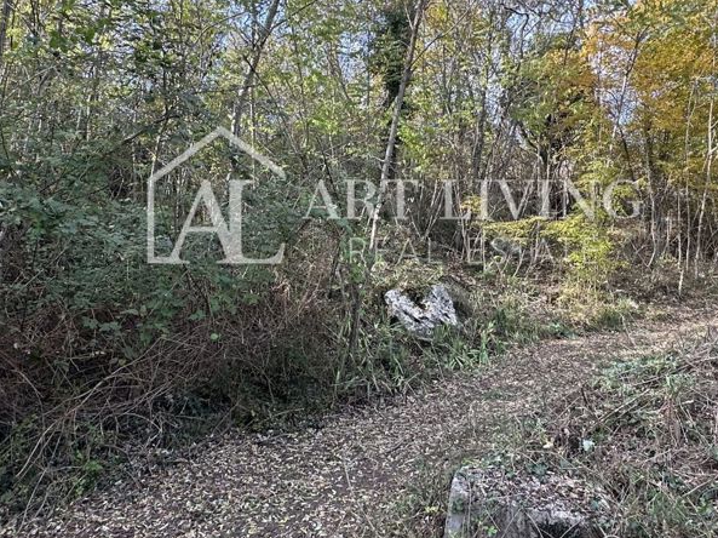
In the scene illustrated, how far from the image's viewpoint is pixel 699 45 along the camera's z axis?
5.80 metres

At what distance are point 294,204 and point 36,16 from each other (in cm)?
157

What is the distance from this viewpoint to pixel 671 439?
2.06m

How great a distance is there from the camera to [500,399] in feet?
10.9

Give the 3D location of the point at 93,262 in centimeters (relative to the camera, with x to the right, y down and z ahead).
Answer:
(-118, -7, 249)

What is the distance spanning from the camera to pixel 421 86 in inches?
235

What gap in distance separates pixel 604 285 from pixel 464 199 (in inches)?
73.6

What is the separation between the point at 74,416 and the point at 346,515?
1.28 m

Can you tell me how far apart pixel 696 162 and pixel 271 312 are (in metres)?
5.99

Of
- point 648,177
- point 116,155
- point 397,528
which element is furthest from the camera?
point 648,177

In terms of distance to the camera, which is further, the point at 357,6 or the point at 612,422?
the point at 357,6

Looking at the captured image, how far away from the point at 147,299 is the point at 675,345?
10.3ft

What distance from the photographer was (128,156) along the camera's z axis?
2654mm

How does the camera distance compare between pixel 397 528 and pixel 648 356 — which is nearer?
pixel 397 528

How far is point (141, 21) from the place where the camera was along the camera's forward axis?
2.57 m

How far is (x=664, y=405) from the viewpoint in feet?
7.30

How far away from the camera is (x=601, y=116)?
6.24 meters

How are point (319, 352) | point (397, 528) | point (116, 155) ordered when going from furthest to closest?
point (319, 352) → point (116, 155) → point (397, 528)

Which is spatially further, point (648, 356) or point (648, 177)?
point (648, 177)

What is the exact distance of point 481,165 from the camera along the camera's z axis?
251 inches

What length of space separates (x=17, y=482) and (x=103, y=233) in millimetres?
1028

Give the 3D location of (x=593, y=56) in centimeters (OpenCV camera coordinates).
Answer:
(293, -266, 598)

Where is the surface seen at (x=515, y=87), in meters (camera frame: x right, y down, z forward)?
(1.95, -2.26, 6.06)
